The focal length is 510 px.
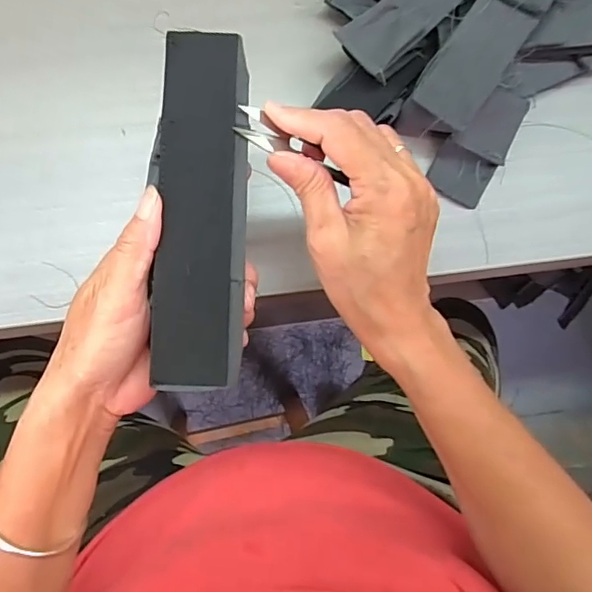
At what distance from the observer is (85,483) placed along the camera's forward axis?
0.944 ft

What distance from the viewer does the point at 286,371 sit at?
43.80 inches

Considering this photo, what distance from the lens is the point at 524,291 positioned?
3.027 ft

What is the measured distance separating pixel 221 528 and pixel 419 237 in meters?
0.20

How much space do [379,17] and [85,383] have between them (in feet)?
1.04

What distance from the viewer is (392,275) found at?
0.832ft

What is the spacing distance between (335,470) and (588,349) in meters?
0.93

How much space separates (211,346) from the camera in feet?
0.84

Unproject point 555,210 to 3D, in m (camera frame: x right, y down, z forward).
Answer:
(0.203, -0.068, 0.411)

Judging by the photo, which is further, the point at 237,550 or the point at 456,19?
the point at 456,19

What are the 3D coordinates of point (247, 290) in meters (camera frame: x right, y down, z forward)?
(-0.025, -0.003, 0.263)

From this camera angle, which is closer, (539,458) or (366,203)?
(366,203)

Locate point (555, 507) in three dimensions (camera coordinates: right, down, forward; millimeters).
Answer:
(136, 110, 289)

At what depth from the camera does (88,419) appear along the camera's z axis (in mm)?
271

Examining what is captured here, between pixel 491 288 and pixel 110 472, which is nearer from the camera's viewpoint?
pixel 110 472

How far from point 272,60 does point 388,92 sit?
0.314ft

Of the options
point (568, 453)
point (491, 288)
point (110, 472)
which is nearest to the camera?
point (110, 472)

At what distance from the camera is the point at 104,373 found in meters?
0.26

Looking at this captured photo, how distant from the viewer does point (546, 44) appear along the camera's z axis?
383mm

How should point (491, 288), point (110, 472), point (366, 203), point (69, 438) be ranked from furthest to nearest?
point (491, 288)
point (110, 472)
point (69, 438)
point (366, 203)

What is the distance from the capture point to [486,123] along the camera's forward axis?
1.262 ft

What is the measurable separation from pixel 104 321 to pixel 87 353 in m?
0.02

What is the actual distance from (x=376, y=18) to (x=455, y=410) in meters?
0.27
